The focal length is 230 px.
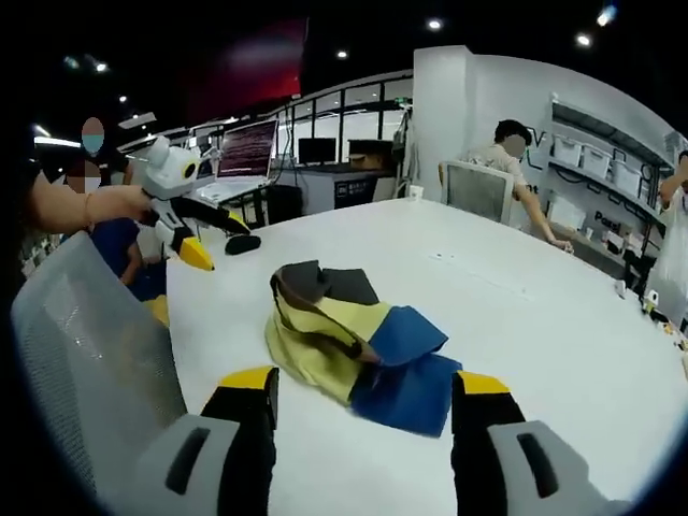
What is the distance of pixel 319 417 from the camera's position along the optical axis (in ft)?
0.67

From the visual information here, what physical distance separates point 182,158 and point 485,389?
0.36 metres

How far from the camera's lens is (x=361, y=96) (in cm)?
334.0

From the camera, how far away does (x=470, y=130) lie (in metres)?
2.00

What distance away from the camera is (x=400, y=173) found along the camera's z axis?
2471mm

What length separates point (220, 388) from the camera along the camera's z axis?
76mm

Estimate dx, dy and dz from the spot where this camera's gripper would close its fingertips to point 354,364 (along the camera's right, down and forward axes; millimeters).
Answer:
(-11, 51, 108)

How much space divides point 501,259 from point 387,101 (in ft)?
12.50

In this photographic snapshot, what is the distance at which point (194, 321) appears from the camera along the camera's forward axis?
309 millimetres

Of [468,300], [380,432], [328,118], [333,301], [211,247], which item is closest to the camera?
[380,432]

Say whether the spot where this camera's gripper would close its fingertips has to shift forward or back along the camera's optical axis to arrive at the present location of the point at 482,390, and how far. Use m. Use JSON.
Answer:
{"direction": "back", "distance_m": 0.054}

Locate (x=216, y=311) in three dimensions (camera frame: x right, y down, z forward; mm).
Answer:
(-239, 74, 338)

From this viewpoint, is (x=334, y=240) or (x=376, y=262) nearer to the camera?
(x=376, y=262)

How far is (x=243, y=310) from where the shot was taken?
1.140 feet

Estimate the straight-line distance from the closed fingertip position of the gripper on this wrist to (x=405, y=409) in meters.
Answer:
0.12

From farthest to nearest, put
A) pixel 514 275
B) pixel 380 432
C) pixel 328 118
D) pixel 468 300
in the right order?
pixel 328 118
pixel 514 275
pixel 468 300
pixel 380 432

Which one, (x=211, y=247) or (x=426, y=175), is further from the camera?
(x=426, y=175)

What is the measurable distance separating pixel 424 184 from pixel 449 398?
103.81 inches

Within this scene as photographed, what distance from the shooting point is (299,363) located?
23.6cm

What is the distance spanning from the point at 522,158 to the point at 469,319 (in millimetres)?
2527

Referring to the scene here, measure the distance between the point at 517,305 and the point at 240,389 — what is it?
1.585ft

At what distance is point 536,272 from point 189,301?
861 millimetres

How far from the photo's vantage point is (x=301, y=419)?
0.20m

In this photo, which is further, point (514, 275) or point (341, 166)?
point (341, 166)

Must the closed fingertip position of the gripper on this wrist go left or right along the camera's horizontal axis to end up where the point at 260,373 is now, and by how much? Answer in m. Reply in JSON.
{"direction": "left", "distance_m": 0.055}

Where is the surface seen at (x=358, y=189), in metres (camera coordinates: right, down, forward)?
(0.047, -0.855, 2.352)

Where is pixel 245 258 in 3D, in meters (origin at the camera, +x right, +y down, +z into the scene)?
(-0.263, -0.025, 0.507)
